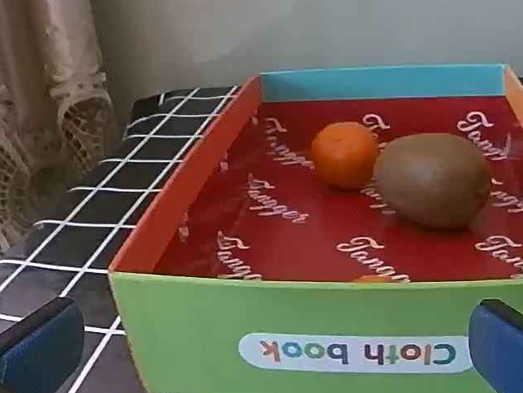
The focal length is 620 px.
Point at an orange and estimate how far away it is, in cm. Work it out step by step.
Pixel: (345, 150)
Opposite edges: (334, 186), (352, 121)
Apparent size = sqrt((352 - 334)^2 + (186 - 121)^2) = 67 px
True size: about 3.9 cm
Depth = focal length * true size / apparent size = 620 * 3.9 / 67 = 36.1 cm
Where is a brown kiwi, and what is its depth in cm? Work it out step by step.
Pixel: (432, 180)
Opposite edges: (374, 181), (491, 181)
Apparent size = 491 - 374 = 117 px
True size: about 6.0 cm
Depth = focal length * true size / apparent size = 620 * 6.0 / 117 = 31.8 cm
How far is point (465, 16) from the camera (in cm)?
55.6
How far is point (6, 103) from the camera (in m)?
0.564
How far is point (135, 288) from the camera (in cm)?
19.6
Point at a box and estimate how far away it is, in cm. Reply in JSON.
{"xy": [240, 299], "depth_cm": 18.9}
